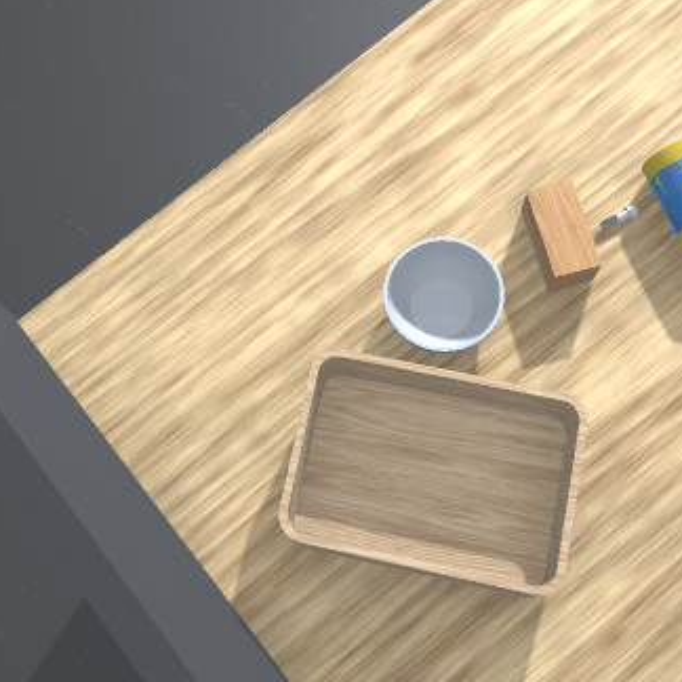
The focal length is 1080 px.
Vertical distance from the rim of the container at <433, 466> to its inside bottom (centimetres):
6.6
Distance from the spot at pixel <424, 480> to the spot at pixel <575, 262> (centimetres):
22.0
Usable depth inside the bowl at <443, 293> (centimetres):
4.2
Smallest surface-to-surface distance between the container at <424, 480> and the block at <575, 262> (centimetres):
10.2
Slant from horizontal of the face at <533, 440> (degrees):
0
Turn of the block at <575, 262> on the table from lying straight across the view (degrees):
76
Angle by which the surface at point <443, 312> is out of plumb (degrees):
90
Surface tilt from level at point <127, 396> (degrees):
0
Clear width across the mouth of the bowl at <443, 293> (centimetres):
9.3
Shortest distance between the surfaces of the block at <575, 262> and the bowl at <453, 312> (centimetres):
4.3
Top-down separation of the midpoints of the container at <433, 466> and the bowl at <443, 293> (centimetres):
14.7
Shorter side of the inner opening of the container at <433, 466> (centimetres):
14.2
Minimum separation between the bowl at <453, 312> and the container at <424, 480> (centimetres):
2.0
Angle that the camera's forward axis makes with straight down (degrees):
15
